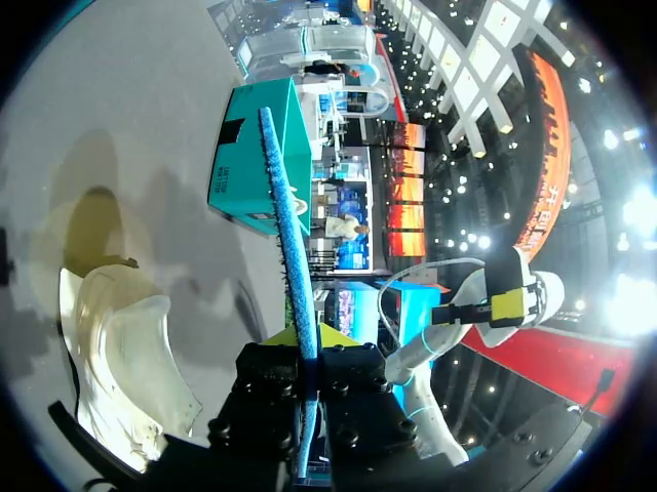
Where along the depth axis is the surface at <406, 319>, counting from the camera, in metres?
2.42 m

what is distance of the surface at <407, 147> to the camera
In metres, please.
6.22 m

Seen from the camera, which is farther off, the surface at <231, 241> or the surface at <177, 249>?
The surface at <231, 241>

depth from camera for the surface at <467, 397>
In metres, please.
3.63 m

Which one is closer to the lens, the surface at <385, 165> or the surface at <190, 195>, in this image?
The surface at <190, 195>

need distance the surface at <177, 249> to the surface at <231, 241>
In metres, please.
0.18 m

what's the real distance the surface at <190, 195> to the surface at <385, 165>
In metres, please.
6.87 m

